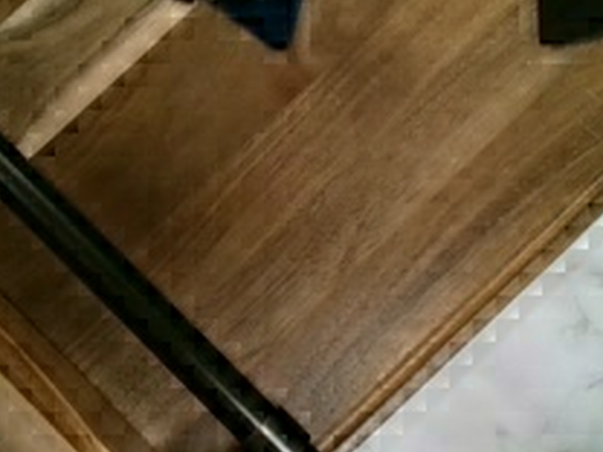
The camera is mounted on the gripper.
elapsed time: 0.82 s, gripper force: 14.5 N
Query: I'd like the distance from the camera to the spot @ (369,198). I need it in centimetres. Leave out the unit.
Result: 46.0
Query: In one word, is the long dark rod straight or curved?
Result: Straight
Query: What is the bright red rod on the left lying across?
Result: The rod is black, and it's across a wooden surface.
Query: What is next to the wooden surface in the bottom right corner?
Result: A whitish, marble-like surface
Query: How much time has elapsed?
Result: 0.82 s
